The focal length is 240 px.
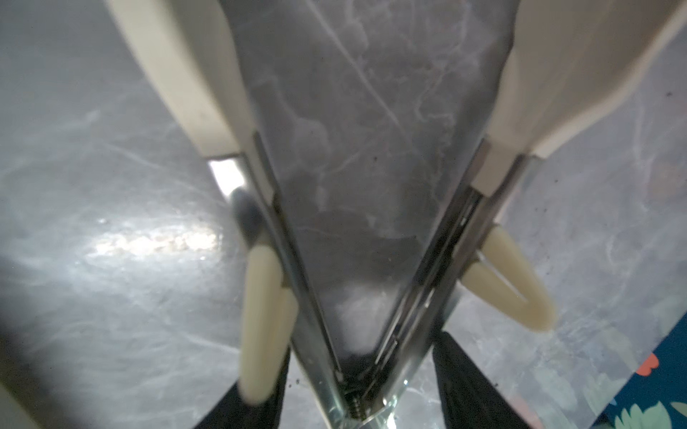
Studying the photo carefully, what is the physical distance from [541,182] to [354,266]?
0.08 m

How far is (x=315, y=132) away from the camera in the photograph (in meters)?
0.07

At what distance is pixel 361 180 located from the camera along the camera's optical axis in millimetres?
75

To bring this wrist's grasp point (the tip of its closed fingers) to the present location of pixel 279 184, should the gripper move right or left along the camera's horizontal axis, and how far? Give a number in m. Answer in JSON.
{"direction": "left", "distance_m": 0.022}

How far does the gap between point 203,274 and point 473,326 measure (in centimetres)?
12.5

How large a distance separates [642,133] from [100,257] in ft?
0.63

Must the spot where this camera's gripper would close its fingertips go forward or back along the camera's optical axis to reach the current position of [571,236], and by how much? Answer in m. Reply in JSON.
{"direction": "forward", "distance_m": 0.019}

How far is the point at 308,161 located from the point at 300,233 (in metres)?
0.02

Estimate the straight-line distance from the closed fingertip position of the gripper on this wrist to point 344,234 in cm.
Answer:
4.4

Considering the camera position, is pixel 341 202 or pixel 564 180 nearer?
pixel 341 202

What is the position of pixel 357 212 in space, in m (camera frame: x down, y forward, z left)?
(0.001, 0.080, 0.000)

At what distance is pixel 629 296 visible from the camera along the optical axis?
0.16m

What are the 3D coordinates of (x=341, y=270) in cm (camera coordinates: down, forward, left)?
(2.2, 8.8, 0.6)

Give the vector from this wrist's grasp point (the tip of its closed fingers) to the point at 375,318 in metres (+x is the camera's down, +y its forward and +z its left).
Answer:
(-0.006, 0.009, -0.008)

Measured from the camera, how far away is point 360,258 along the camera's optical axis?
0.09m

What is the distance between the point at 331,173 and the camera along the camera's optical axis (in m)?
0.07

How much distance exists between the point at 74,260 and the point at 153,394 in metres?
0.06

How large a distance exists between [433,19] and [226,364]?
0.420ft

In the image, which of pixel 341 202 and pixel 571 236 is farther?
pixel 571 236

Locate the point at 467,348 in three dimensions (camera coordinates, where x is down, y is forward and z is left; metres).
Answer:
(0.073, 0.132, -0.059)

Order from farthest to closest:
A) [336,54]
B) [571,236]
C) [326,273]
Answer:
1. [571,236]
2. [326,273]
3. [336,54]

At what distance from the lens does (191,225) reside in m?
0.07

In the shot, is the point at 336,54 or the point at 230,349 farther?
the point at 230,349

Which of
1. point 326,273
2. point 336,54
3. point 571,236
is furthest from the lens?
point 571,236

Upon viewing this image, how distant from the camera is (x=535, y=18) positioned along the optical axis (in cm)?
6.3

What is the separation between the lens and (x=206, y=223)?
6.9 centimetres

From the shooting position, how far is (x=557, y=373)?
0.586 feet
